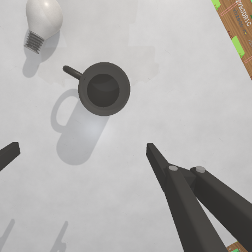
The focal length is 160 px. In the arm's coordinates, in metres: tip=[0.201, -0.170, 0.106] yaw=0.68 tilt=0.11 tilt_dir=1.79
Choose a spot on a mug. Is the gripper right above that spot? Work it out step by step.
Mug: at (102, 88)
Going straight down, the gripper lands at: (93, 115)
Gap right in the image: about 0.019 m
Gap up in the image: about 0.053 m
Image right, in the arm's axes = (cos(yaw), sin(yaw)) = (cos(0.68), sin(0.68)) = (0.778, 0.629)
Image up, in the arm's axes = (-sin(yaw), cos(yaw)) = (-0.629, 0.778)
Move = gap right * image right + gap up * image up = 0.019 * (0.778, 0.629) + 0.053 * (-0.629, 0.778) = (-0.019, 0.053) m
New position = tip + move = (0.201, -0.170) + (-0.019, 0.053) = (0.182, -0.117) m
Length of the move = sqrt((-0.019)^2 + 0.053^2) = 0.056 m
Lined up (within 0.02 m)? 0.056 >= 0.02, so no
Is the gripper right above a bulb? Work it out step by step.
Bulb: at (42, 21)
Going straight down, the gripper lands at: (93, 115)
Gap right in the image: about -0.073 m
Gap up in the image: about 0.149 m
Image right, in the arm's axes = (cos(yaw), sin(yaw)) = (cos(0.68), sin(0.68)) = (0.778, 0.629)
Image up, in the arm's axes = (-sin(yaw), cos(yaw)) = (-0.629, 0.778)
Move = gap right * image right + gap up * image up = -0.073 * (0.778, 0.629) + 0.149 * (-0.629, 0.778) = (-0.151, 0.070) m
New position = tip + move = (0.201, -0.170) + (-0.151, 0.070) = (0.050, -0.100) m
Length of the move = sqrt((-0.151)^2 + 0.070^2) = 0.166 m
Lined up (within 0.02 m)? 0.166 >= 0.02, so no
